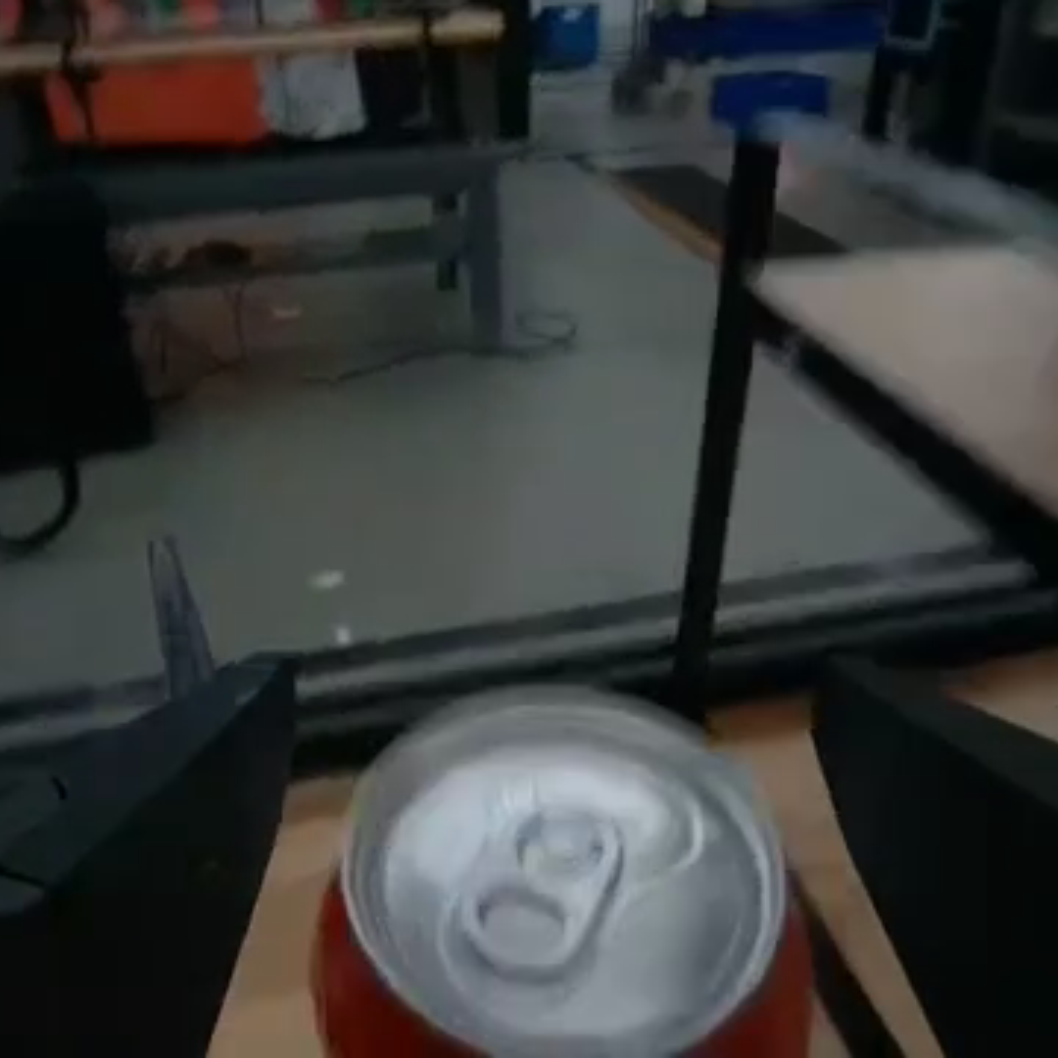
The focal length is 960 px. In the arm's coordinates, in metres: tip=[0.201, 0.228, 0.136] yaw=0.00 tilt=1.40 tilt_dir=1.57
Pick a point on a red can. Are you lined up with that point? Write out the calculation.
Red can: pixel (559, 921)
Going straight down, the gripper lands at: (554, 824)
Error right in the picture: about -0.001 m
Error up in the picture: about -0.013 m
Picture right, in the arm's axes = (cos(yaw), sin(yaw)) = (cos(0.00), sin(0.00)) = (1.000, 0.000)
Picture up, in the arm's axes = (-sin(yaw), cos(yaw)) = (0.000, 1.000)
Move = error right * picture right + error up * picture up = -0.001 * (1.000, 0.000) + (-0.013) * (0.000, 1.000) = (-0.001, -0.013) m
Goal = tip + move = (0.201, 0.228) + (-0.001, -0.013) = (0.200, 0.215) m
Distance to move = sqrt((-0.001)^2 + (-0.013)^2) = 0.013 m
Lined up (within 0.02 m)? 0.013 < 0.02, so yes
